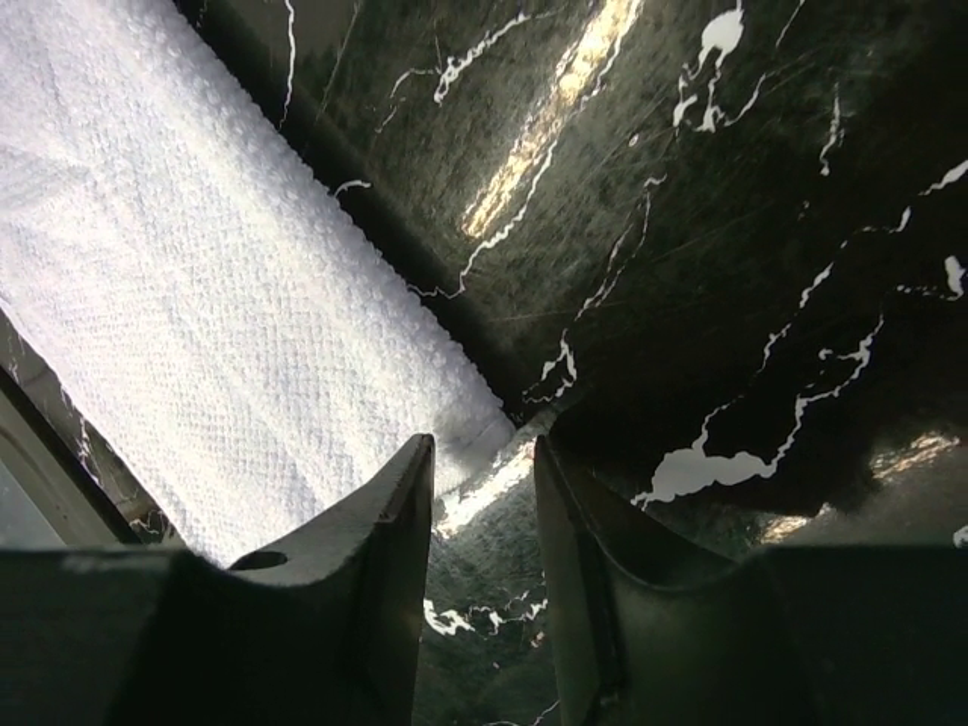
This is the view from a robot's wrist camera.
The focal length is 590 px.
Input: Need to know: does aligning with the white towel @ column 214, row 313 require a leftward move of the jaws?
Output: Yes.
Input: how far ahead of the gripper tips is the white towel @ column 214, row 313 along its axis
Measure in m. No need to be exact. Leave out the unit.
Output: 0.06
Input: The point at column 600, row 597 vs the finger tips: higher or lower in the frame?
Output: Lower.
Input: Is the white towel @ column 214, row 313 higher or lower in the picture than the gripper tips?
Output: Higher.
